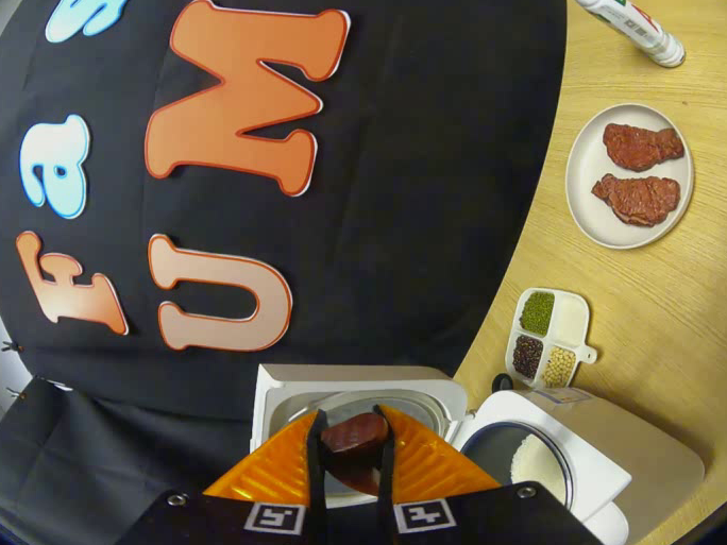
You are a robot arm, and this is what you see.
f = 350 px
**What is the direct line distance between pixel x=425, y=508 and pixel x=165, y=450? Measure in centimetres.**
91.1 centimetres

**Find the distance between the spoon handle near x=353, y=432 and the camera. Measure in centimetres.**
11.4 centimetres

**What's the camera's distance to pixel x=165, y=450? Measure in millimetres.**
657 millimetres

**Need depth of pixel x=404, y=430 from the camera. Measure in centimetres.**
11.7 centimetres

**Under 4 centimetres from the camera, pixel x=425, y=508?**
no

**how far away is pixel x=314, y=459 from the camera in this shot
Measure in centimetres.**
9.8 centimetres

